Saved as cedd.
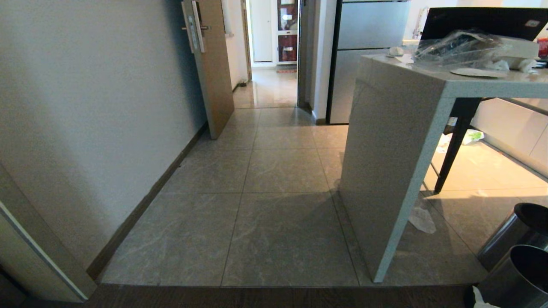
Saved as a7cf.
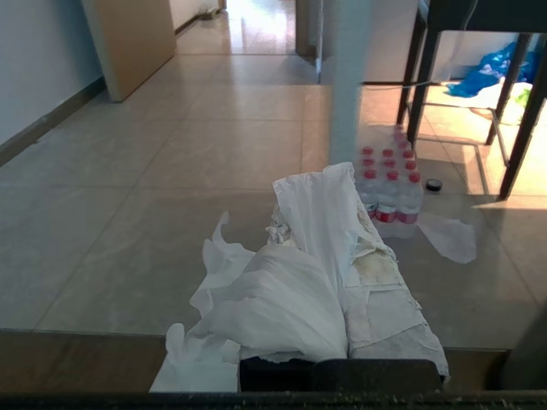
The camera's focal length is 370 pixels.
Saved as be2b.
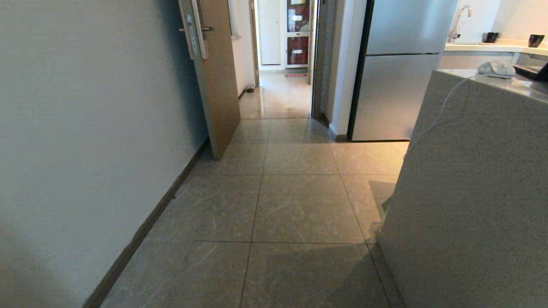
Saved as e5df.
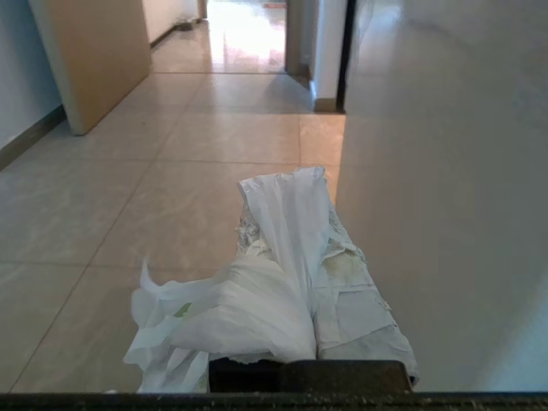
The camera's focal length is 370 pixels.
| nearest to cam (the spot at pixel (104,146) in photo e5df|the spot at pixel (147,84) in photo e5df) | spot at pixel (104,146) in photo e5df |
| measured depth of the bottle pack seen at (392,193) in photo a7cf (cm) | 104 |
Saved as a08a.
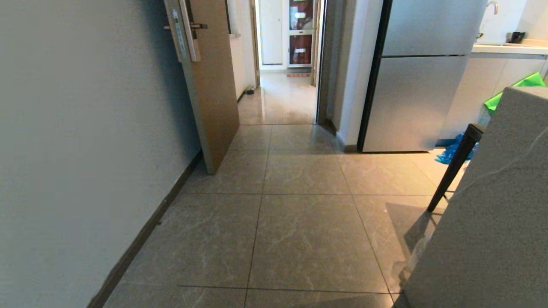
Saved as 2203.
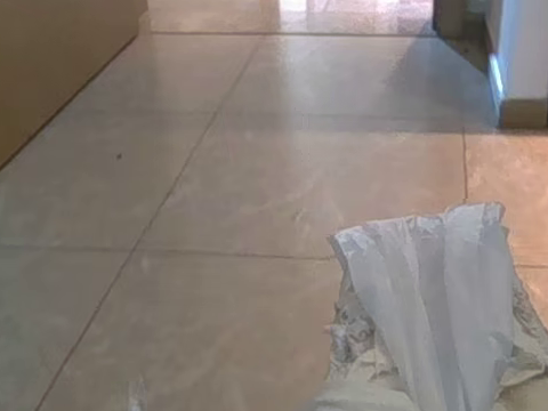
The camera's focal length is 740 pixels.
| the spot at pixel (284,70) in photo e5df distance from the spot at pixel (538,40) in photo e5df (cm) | 264 |
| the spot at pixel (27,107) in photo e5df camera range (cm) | 164 |
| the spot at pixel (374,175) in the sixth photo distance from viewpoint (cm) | 162 |
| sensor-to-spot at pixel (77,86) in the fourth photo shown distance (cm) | 165 |
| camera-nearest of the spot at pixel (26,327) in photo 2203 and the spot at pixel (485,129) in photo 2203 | spot at pixel (26,327) in photo 2203 |
